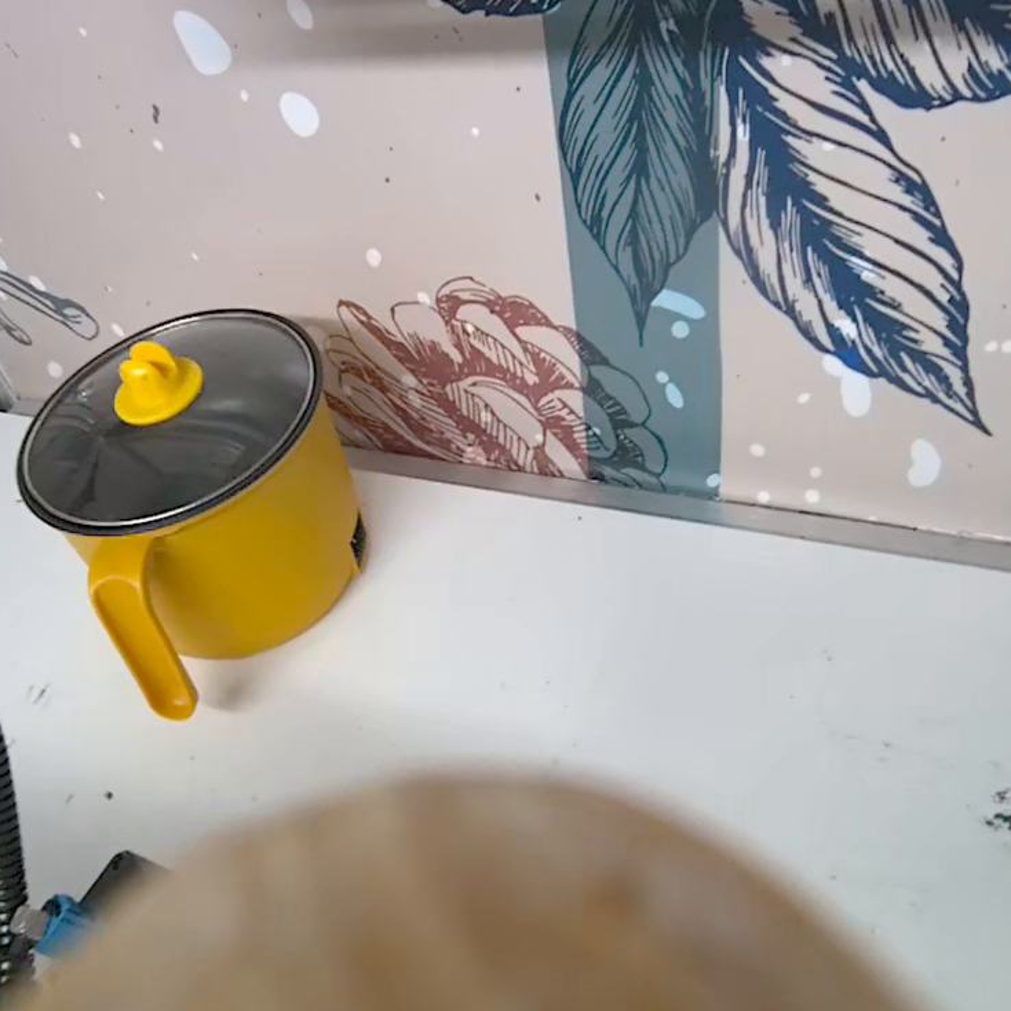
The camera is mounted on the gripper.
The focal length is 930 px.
Does a 8 centimeters opening suffice to grasp the yellow pot across its width? Write 1 for yes and 0 for no.

0

